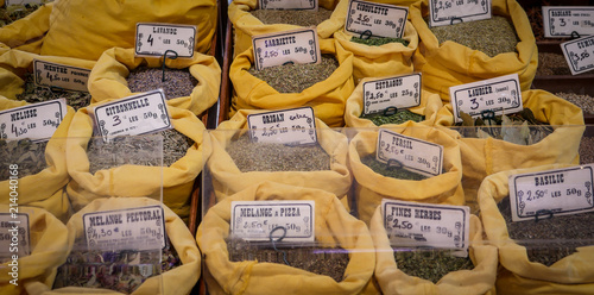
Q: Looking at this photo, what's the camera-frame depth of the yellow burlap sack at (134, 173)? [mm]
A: Approximately 1023 mm.
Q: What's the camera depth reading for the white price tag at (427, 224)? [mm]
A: Approximately 950 mm.
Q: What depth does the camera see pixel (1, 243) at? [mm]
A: Approximately 886 mm.
